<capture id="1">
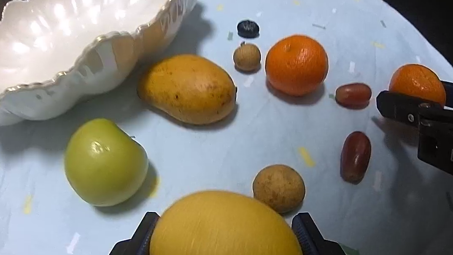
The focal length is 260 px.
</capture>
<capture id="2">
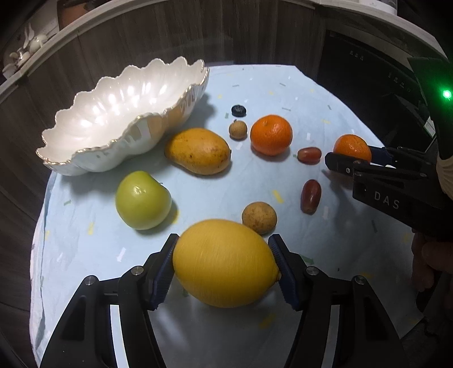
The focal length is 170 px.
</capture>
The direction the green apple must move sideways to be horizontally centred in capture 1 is right.
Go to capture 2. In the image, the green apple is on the left.
